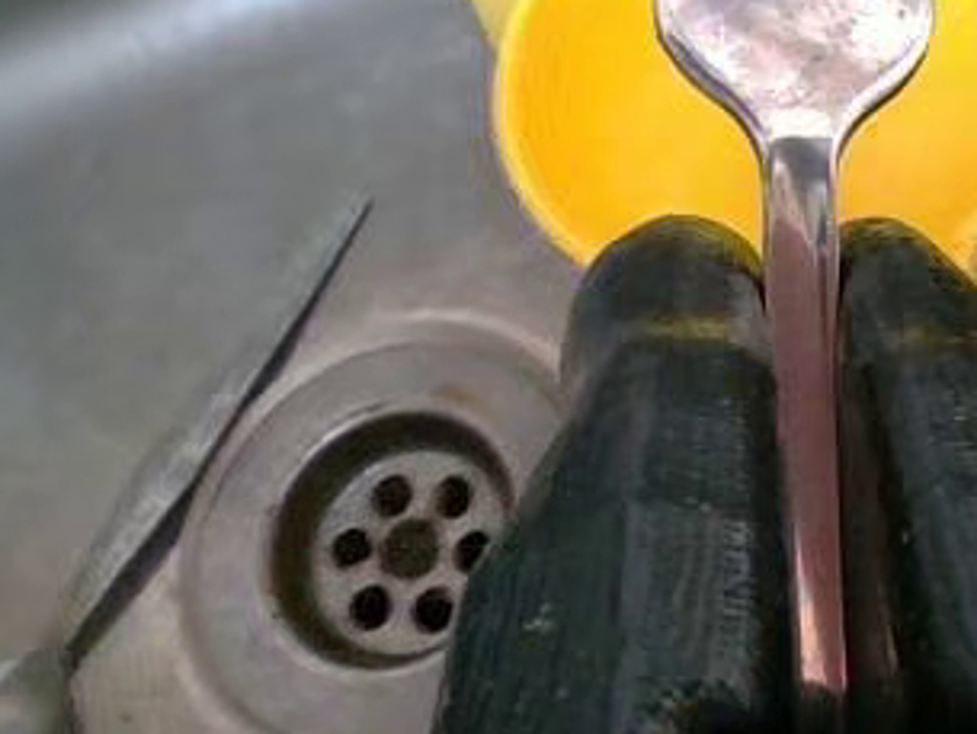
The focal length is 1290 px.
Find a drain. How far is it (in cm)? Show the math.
Location: (341, 527)
Edge pixels: (264, 728), (431, 332)
Size in pixels = sqrt((431 - 264)^2 + (728 - 332)^2) = 430 px
Real size ≈ 8.1 cm
Distance from the camera = focal length * real size / size in pixels = 1290 * 8.1 / 430 = 24.3 cm
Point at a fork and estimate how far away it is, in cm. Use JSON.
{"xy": [805, 27], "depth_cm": 11.1}
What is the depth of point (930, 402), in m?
0.07
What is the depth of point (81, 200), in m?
0.30
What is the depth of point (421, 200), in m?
0.29
